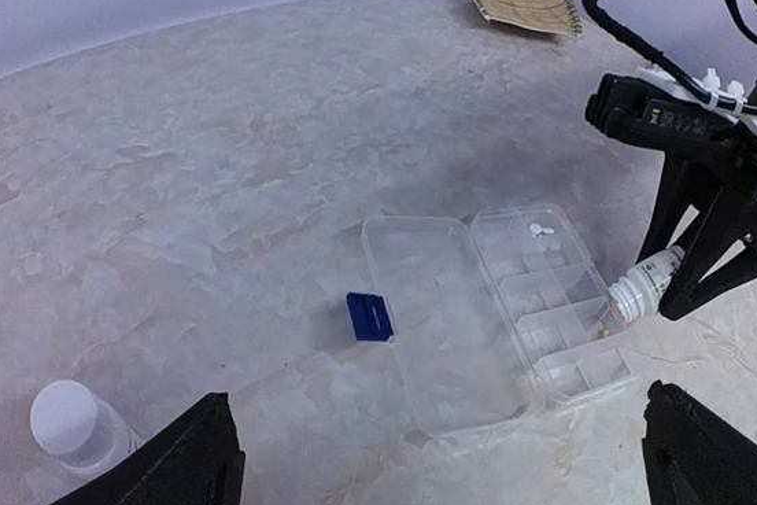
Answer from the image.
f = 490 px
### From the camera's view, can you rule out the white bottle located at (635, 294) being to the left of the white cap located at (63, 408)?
yes

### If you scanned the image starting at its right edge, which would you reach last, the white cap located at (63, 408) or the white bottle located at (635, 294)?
the white cap

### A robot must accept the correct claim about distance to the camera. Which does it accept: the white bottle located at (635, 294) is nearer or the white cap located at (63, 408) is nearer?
the white cap is nearer

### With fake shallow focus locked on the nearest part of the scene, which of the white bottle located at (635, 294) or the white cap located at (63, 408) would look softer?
the white bottle

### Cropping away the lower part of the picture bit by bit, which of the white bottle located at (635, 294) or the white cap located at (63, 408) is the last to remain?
the white bottle

